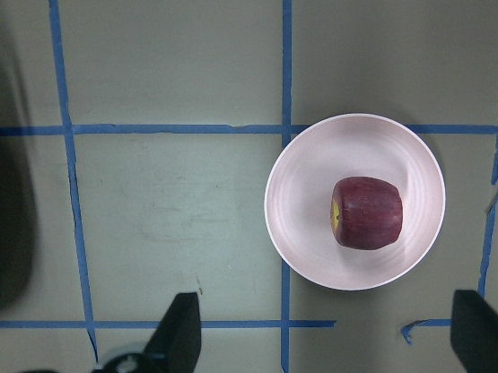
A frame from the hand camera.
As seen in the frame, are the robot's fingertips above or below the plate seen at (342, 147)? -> below
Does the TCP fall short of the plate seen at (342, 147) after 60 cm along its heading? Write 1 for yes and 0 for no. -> 0
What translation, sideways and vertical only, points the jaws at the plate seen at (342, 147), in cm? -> 3.4 cm to the right, 3.2 cm up
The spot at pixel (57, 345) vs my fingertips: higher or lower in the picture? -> lower
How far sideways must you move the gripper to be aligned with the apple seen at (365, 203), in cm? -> 5.1 cm to the right
